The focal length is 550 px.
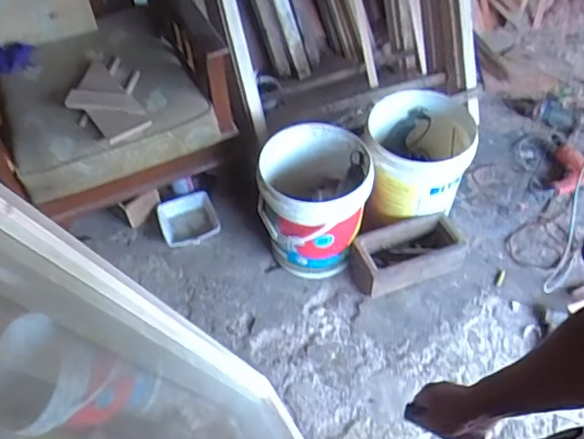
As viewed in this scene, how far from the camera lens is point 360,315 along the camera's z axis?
63.08 inches

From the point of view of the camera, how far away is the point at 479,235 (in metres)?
1.786

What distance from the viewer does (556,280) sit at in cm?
162.8

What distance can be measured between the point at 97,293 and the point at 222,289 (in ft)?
2.861

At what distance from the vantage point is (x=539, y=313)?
158.1 cm

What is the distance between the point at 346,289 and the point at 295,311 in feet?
0.547

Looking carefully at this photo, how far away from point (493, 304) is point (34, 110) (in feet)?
4.640

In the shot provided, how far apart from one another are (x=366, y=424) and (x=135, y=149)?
3.074 ft

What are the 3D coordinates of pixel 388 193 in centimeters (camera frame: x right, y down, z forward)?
(28.6, -7.7, 163.4)

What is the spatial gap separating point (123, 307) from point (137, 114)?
0.779 metres

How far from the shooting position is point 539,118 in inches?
82.86

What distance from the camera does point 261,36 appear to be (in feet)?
6.629

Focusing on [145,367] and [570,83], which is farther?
[570,83]

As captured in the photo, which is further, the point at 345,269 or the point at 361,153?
the point at 345,269

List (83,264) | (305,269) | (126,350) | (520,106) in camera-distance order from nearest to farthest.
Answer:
(83,264), (126,350), (305,269), (520,106)

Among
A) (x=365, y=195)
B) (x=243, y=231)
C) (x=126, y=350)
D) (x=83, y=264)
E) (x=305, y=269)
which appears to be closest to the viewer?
(x=83, y=264)

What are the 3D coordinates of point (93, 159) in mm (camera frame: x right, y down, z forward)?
(-511, -155, 1422)

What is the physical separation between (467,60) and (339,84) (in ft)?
1.733

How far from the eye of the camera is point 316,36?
2250 mm

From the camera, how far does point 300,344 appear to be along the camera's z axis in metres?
1.566

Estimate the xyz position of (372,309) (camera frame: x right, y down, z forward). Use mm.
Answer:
(235, 260, 1603)

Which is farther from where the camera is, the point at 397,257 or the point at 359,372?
the point at 397,257

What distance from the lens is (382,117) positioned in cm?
167.7
